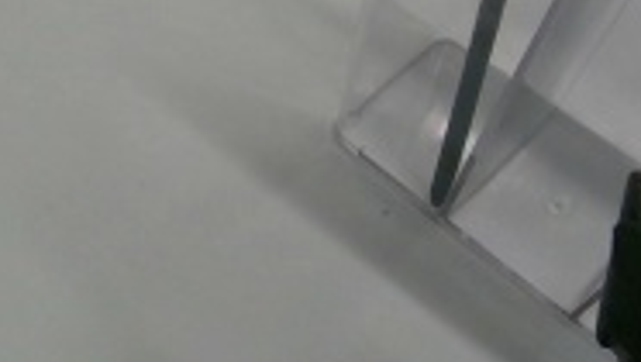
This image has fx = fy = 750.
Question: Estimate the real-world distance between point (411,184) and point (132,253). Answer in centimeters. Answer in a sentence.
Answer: In the real scene, point (411,184) and point (132,253) are separated by 8.4 centimeters, point to point.

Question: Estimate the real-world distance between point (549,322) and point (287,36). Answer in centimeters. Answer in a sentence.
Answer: In the real scene, point (549,322) and point (287,36) are separated by 11.9 centimeters, point to point.

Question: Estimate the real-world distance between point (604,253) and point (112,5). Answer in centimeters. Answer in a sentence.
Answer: In the real scene, point (604,253) and point (112,5) are separated by 17.3 centimeters, point to point.

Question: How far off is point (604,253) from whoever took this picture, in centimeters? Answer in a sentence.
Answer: Point (604,253) is at a depth of 22.7 centimeters.

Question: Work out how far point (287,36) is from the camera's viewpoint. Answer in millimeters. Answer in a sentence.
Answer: The distance from the camera to point (287,36) is 259 millimeters.

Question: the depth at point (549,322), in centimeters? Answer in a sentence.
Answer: Relative to the camera, point (549,322) sits at a depth of 21.8 centimeters.

